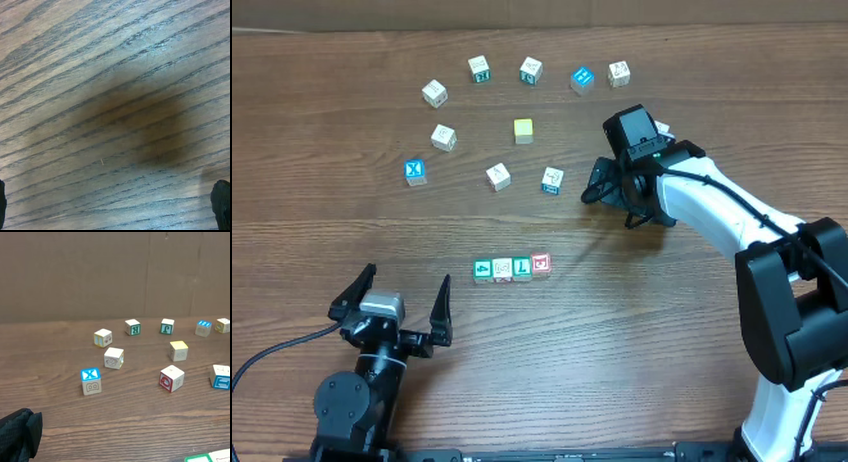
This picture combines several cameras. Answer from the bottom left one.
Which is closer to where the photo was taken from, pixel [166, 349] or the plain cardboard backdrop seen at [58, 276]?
pixel [166, 349]
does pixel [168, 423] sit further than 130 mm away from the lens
yes
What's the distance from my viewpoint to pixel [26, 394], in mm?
357 mm
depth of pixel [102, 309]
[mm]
619 mm
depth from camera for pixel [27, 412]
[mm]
92 mm
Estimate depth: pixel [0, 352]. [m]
0.479 m
